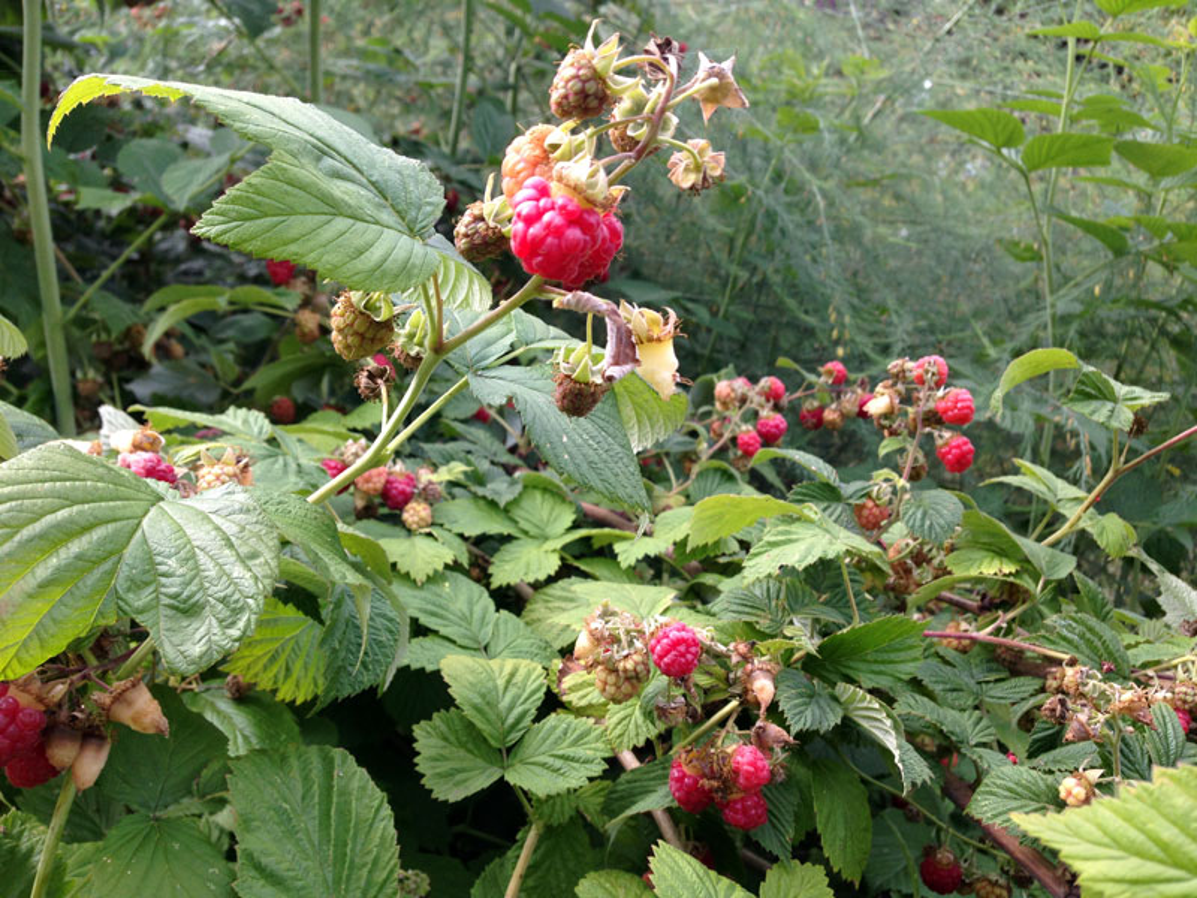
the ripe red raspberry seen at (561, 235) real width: 0.020 meters
